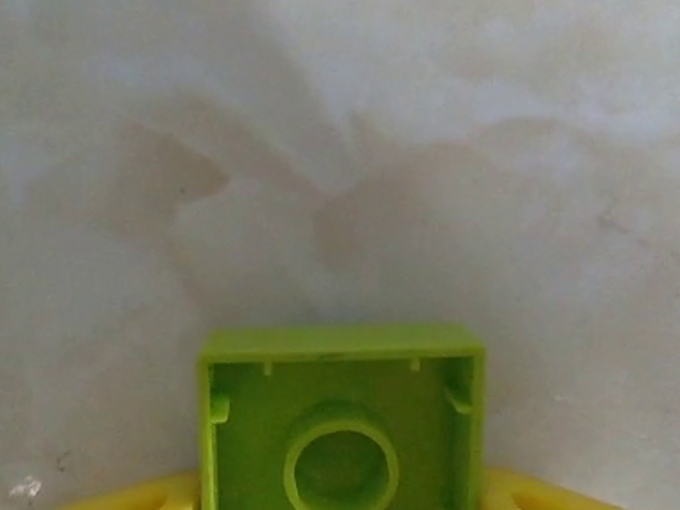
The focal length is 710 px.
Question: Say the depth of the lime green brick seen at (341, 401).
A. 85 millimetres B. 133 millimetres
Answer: A

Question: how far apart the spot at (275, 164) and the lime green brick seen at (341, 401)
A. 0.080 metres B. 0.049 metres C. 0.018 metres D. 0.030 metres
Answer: D

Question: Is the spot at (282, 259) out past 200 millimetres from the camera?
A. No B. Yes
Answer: A

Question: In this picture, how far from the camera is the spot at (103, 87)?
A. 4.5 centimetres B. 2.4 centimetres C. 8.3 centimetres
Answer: C

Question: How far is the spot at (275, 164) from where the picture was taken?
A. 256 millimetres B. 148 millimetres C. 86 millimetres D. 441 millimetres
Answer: C

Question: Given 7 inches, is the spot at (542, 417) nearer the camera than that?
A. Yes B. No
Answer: A

